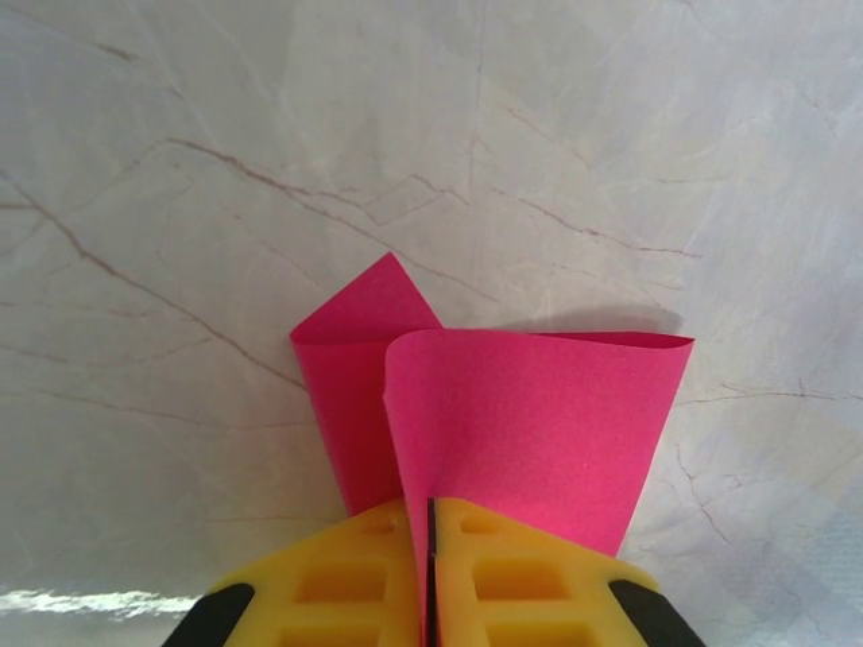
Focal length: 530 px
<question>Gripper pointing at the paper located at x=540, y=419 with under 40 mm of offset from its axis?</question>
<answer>yes</answer>
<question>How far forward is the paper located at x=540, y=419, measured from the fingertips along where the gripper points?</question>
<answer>The along-axis distance from the fingertips to the paper located at x=540, y=419 works out to 8 mm.</answer>
